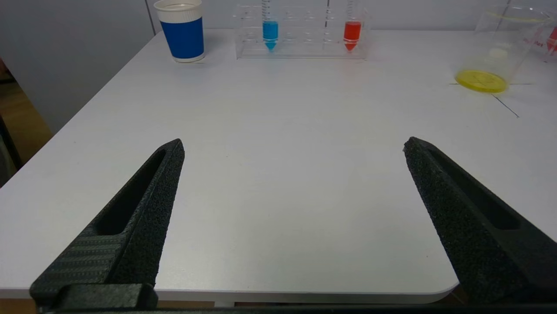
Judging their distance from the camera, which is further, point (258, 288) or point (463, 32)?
point (463, 32)

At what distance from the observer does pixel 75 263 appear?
65 mm

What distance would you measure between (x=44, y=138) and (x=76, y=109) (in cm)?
89.3

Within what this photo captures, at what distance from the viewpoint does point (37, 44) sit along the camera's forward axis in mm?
728

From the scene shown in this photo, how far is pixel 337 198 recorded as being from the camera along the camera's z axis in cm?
27.1

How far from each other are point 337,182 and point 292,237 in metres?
0.080

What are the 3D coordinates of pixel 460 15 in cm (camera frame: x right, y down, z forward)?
(41.7, -31.4, 62.7)

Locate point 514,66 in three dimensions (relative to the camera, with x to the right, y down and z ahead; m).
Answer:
(0.355, -0.131, 0.414)

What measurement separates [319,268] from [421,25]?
2.140 feet

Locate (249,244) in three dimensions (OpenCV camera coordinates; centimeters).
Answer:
(-2.2, 7.5, 23.5)

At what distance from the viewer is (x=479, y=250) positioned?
7.6 centimetres

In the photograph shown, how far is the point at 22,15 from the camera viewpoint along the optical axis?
2.243 ft

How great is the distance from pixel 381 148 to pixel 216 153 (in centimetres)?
19.1

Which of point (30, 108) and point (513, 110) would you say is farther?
point (30, 108)

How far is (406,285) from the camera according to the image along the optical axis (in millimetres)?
208

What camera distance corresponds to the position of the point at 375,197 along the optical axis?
0.890 feet

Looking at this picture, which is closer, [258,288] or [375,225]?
[258,288]

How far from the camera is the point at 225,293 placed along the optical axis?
0.208 m

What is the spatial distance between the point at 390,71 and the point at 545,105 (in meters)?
0.214

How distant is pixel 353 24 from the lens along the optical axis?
49.1cm

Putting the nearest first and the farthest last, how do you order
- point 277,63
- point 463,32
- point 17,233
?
point 17,233 < point 277,63 < point 463,32

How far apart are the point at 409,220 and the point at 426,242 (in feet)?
0.077

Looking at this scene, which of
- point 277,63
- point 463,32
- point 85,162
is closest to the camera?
point 85,162
